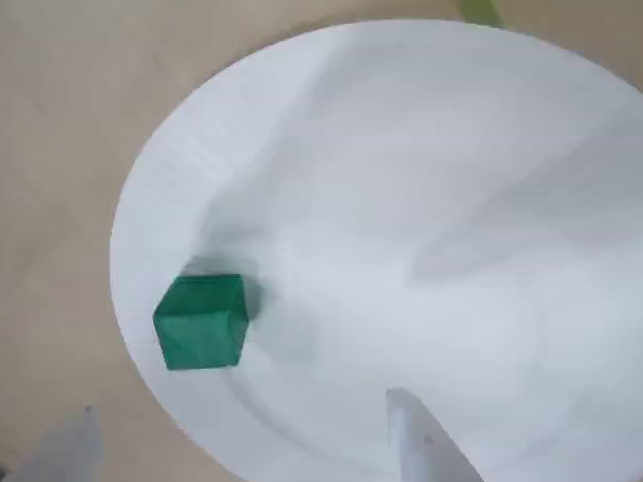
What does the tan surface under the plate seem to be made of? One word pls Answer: Wood
How far apart are the green cube near column 201, row 321 and the white plate near column 434, row 195 in real space, point to point? Answer: It's about 65 millimetres.
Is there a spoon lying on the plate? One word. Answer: No
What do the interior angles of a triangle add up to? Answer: 180 degrees
What's the depth to the green cube near column 201, row 321? Answer: Depth: 92 millimetres.
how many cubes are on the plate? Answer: Just one
Please report the distance between the lens and the white plate near column 434, row 195. Answer: That's 92 millimetres.
